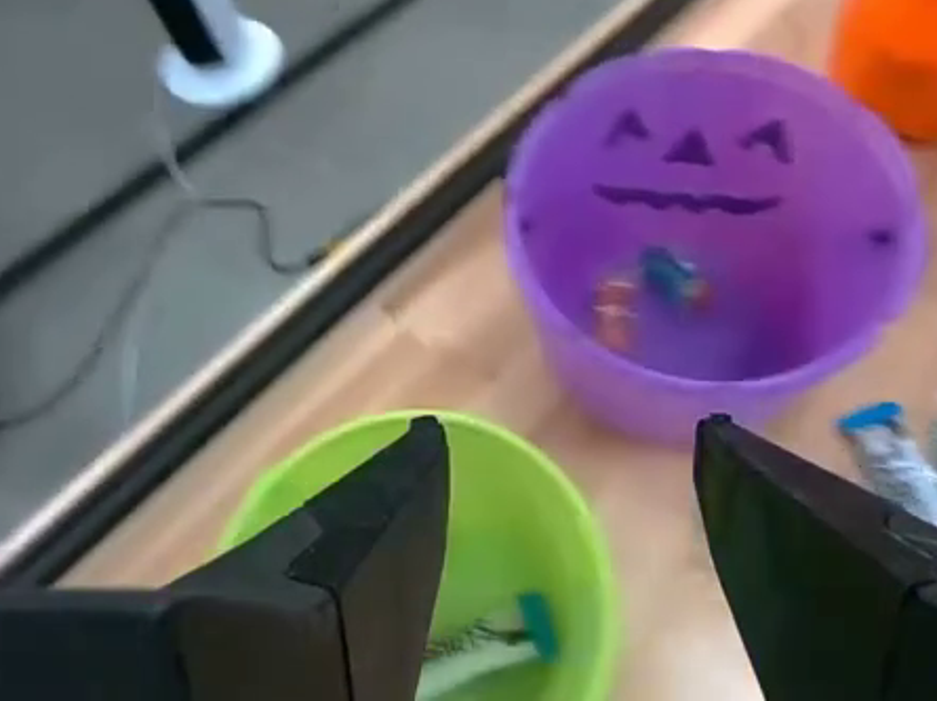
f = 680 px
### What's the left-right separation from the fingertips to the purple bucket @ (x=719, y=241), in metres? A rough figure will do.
right 0.11 metres

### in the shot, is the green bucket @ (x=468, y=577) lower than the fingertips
yes

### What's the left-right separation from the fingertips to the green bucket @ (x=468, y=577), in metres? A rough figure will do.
left 0.03 metres

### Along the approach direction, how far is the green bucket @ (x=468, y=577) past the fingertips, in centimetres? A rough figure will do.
18 centimetres

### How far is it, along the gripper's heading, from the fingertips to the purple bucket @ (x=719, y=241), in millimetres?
305 millimetres

